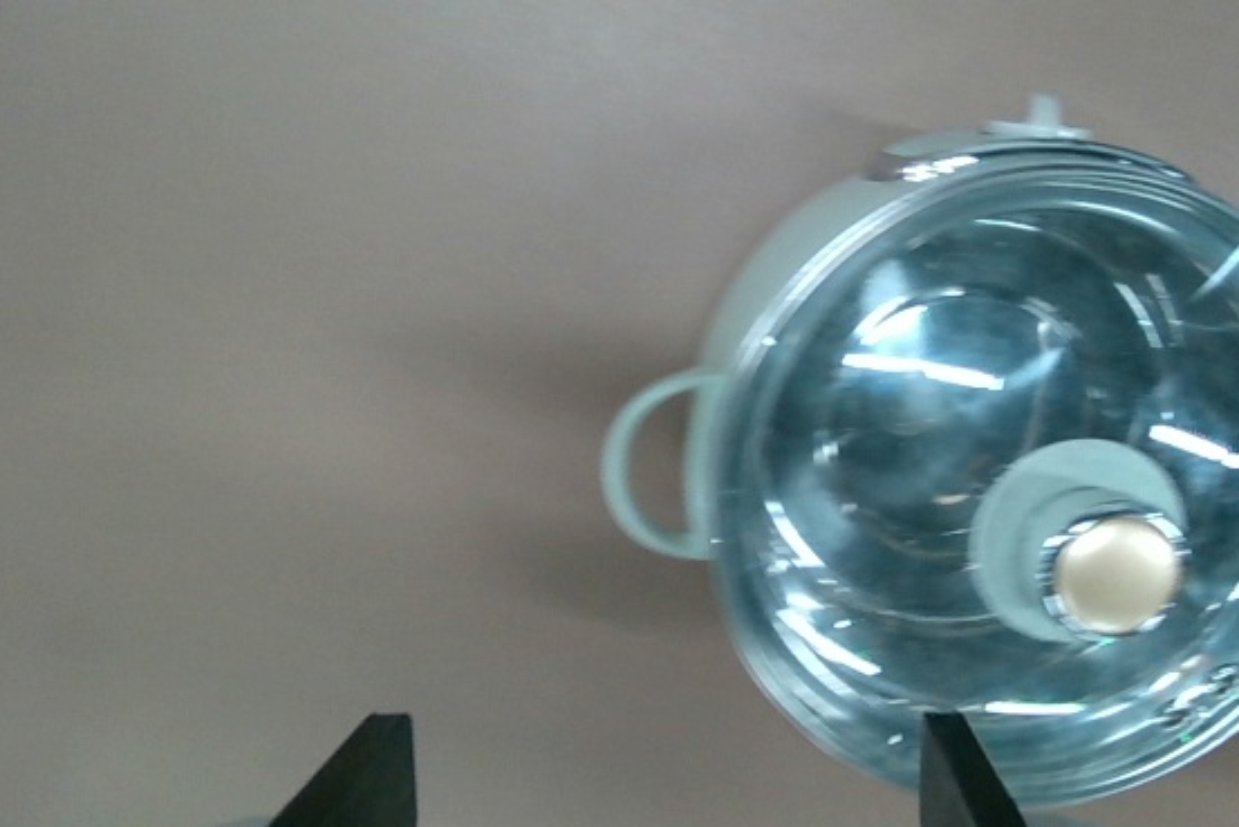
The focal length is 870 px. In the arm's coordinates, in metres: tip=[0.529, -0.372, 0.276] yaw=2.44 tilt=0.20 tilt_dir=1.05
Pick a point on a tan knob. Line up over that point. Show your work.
Tan knob: pixel (1116, 568)
Going straight down, the gripper lands at: (680, 371)
Error right in the picture ≈ 0.128 m
Error up in the picture ≈ -0.014 m
Picture right, in the arm's axes = (cos(yaw), sin(yaw)) = (cos(2.44), sin(2.44)) = (-0.764, 0.645)
Picture up, in the arm's axes = (-sin(yaw), cos(yaw)) = (-0.645, -0.764)
Move = error right * picture right + error up * picture up = 0.128 * (-0.764, 0.645) + (-0.014) * (-0.645, -0.764) = (-0.089, 0.093) m
Goal = tip + move = (0.529, -0.372) + (-0.089, 0.093) = (0.440, -0.279) m
Length of the move = sqrt((-0.089)^2 + 0.093^2) = 0.129 m
Lined up to begin with (within 0.02 m)? 0.129 >= 0.02, so no
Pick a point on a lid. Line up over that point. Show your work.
Lid: pixel (1137, 344)
Going straight down, the gripper lands at: (680, 371)
Error right in the picture ≈ 0.188 m
Error up in the picture ≈ 0.025 m
Picture right, in the arm's axes = (cos(yaw), sin(yaw)) = (cos(2.44), sin(2.44)) = (-0.764, 0.645)
Picture up, in the arm's axes = (-sin(yaw), cos(yaw)) = (-0.645, -0.764)
Move = error right * picture right + error up * picture up = 0.188 * (-0.764, 0.645) + 0.025 * (-0.645, -0.764) = (-0.160, 0.102) m
Goal = tip + move = (0.529, -0.372) + (-0.160, 0.102) = (0.369, -0.270) m
Length of the move = sqrt((-0.160)^2 + 0.102^2) = 0.190 m
Lined up to begin with (within 0.02 m)? 0.190 >= 0.02, so no
